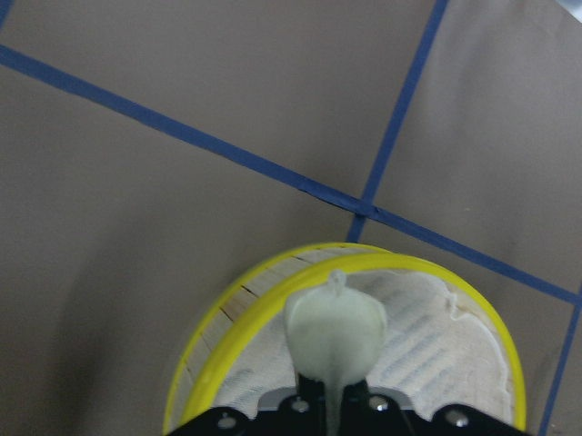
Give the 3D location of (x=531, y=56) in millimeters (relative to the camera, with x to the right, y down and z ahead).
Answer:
(199, -135, 353)

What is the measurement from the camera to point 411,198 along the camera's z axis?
0.313m

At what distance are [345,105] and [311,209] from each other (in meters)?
0.076

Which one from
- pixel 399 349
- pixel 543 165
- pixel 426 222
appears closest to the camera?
pixel 399 349

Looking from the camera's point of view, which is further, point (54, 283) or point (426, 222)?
point (426, 222)

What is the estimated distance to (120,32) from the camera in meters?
0.240

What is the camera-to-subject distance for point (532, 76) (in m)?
0.354

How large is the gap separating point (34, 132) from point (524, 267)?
0.369 metres

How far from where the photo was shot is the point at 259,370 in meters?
0.243

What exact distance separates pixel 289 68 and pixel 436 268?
15.8 centimetres

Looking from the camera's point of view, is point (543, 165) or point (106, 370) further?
point (543, 165)

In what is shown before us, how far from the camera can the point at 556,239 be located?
0.368 metres

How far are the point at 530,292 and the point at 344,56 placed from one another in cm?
25.1

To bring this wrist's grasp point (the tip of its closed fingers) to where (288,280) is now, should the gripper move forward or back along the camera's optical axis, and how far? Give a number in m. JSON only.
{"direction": "forward", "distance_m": 0.063}

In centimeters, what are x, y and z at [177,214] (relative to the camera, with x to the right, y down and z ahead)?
(-7.0, -0.1, 25.3)

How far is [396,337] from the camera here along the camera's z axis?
271 mm

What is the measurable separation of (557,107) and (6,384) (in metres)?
0.449

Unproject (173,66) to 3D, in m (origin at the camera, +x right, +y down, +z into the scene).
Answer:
(-0.072, -0.090, 0.250)

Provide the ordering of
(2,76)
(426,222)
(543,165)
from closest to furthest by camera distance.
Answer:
(2,76) → (426,222) → (543,165)

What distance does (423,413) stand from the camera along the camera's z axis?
27.8 centimetres

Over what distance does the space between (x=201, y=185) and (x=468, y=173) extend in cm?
20.8

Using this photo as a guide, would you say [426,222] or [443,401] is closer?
[443,401]

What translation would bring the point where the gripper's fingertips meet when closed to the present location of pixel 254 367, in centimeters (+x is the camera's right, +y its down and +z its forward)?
(-3.5, 2.8, 8.1)

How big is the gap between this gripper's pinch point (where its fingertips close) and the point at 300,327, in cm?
2.4

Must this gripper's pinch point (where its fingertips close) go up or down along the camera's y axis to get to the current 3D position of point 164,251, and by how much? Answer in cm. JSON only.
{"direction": "up", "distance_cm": 3.8}

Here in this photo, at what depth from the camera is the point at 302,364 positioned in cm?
13.9

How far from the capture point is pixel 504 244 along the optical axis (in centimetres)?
34.7
